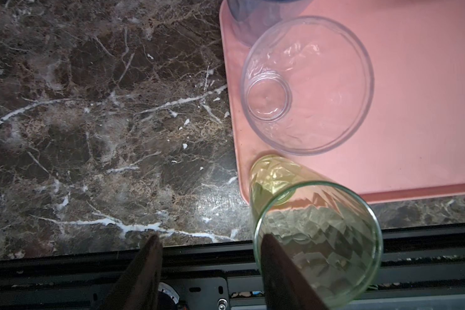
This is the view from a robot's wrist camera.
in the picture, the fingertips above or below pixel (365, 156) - below
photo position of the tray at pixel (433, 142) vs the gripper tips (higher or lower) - higher
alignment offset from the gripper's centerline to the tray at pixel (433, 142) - right 0.281 m, down 0.048 m
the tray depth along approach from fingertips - 0.160 m
